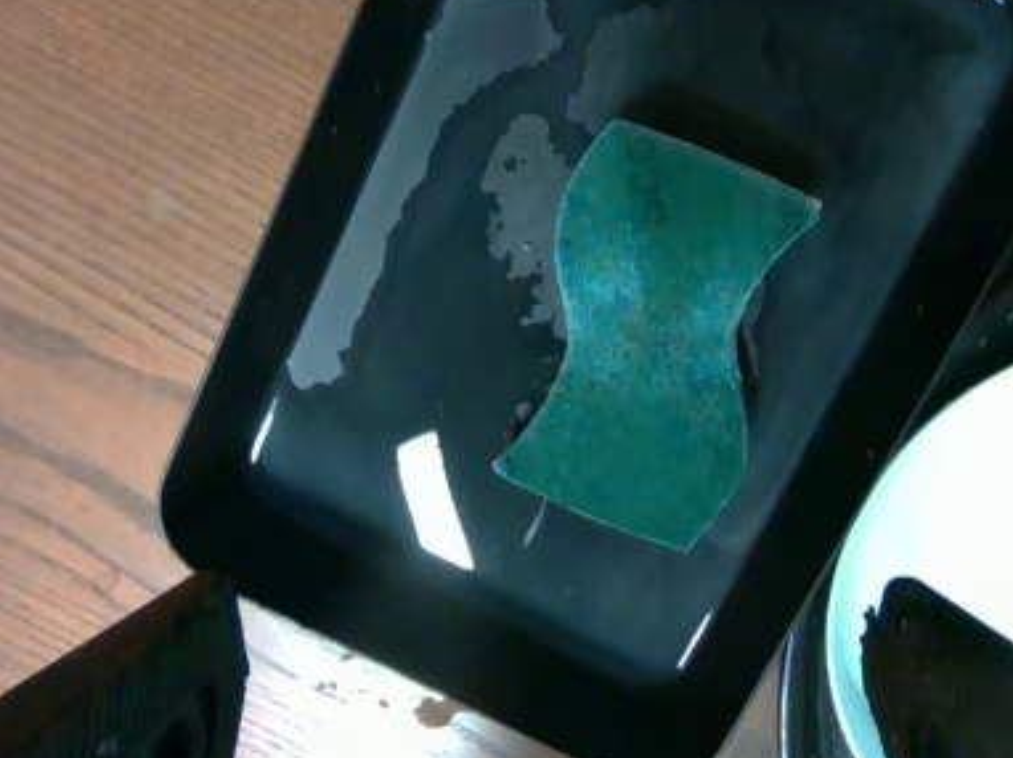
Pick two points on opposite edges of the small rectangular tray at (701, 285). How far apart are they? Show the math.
Real size ~ 19.5 cm
Opposite edges: (322, 103), (922, 391)
Size in pixels = sqrt((922 - 322)**2 + (391 - 103)**2) = 666 px
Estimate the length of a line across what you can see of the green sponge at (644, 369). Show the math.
Real size ~ 11.2 cm
Opposite edges: (601, 521), (706, 151)
Size in pixels = sqrt((706 - 601)**2 + (521 - 151)**2) = 385 px
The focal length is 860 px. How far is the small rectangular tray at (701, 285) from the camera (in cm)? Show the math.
Depth = focal length * real size / size in pixels = 860 * 19.5 / 666 = 25.2 cm
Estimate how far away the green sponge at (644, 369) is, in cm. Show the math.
Depth = focal length * real size / size in pixels = 860 * 11.2 / 385 = 25.0 cm
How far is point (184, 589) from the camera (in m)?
0.087
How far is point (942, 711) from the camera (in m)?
0.078
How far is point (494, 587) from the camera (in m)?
0.295
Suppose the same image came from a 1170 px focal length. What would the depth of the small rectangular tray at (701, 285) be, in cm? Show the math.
Depth = focal length * real size / size in pixels = 1170 * 19.5 / 666 = 34.3 cm
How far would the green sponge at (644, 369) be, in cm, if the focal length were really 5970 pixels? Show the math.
Depth = focal length * real size / size in pixels = 5970 * 11.2 / 385 = 173.7 cm
